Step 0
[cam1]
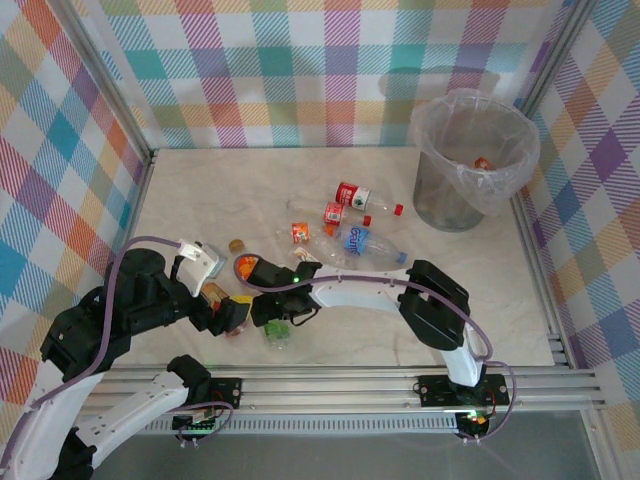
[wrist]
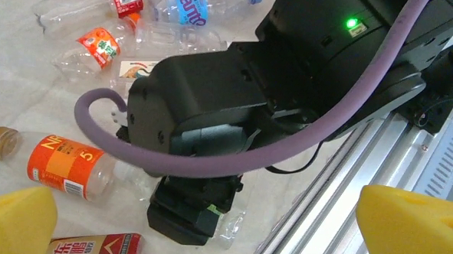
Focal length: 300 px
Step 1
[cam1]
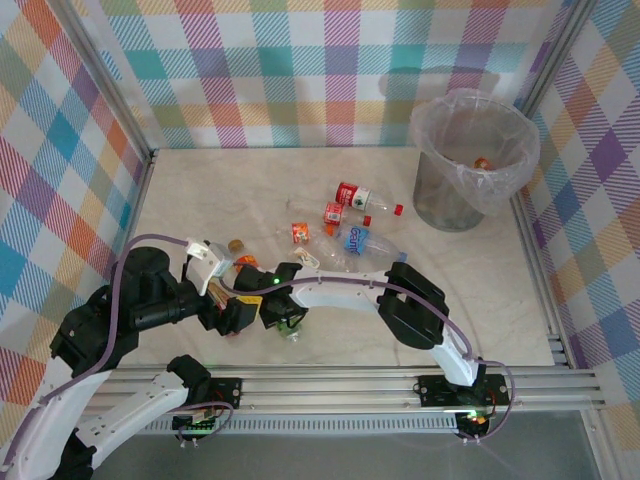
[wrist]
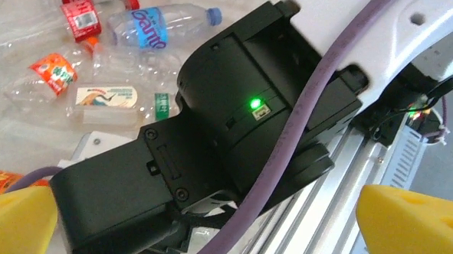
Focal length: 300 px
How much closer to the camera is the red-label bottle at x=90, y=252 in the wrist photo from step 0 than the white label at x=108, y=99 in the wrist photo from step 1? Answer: 100 mm.
